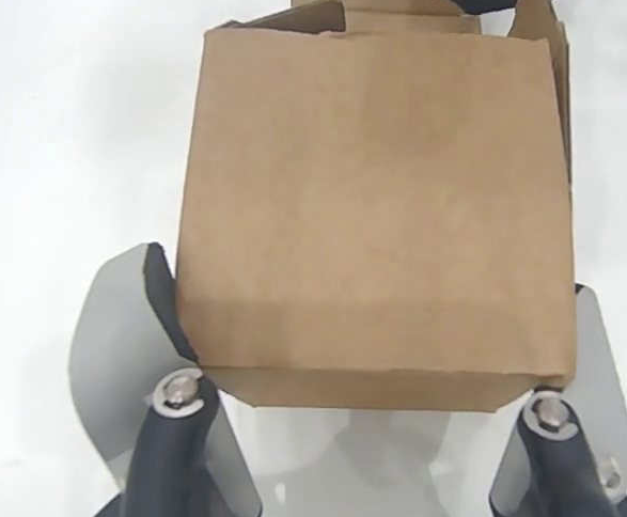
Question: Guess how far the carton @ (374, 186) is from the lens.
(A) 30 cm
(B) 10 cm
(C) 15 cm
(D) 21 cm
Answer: B

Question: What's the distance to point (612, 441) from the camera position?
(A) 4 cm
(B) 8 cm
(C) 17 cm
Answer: B

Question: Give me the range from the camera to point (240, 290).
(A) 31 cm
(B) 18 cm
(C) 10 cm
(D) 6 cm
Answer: C

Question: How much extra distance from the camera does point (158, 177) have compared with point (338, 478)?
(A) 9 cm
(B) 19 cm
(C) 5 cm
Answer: C

